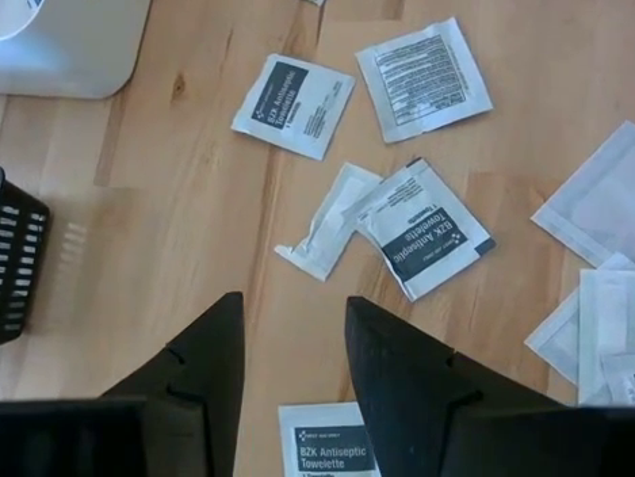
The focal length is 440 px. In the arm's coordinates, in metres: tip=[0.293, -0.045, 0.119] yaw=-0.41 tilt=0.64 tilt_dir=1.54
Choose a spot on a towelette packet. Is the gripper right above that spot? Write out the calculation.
Towelette packet: pixel (420, 233)
Going straight down, the gripper lands at: (342, 329)
Gap right in the picture: about 0.040 m
Gap up in the picture: about 0.044 m
Picture right, in the arm's axes = (cos(yaw), sin(yaw)) = (cos(-0.41), sin(-0.41)) = (0.917, -0.399)
Picture up, in the arm's axes = (-sin(yaw), cos(yaw)) = (0.399, 0.917)
Move = gap right * picture right + gap up * picture up = 0.040 * (0.917, -0.399) + 0.044 * (0.399, 0.917) = (0.054, 0.024) m
Goal = tip + move = (0.293, -0.045) + (0.054, 0.024) = (0.347, -0.021) m
Length of the move = sqrt(0.054^2 + 0.024^2) = 0.059 m
Lined up (within 0.02 m)? 0.059 >= 0.02, so no
